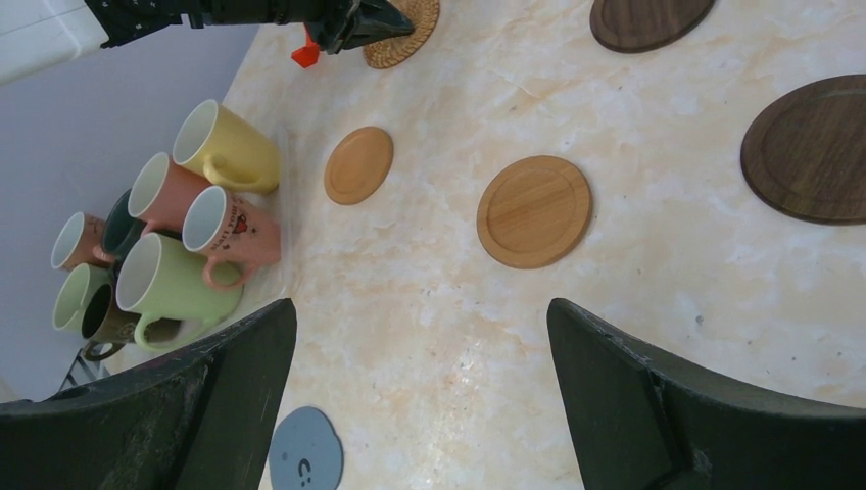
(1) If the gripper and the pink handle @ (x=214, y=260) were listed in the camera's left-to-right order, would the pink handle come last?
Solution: no
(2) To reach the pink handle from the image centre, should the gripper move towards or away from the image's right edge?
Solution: away from
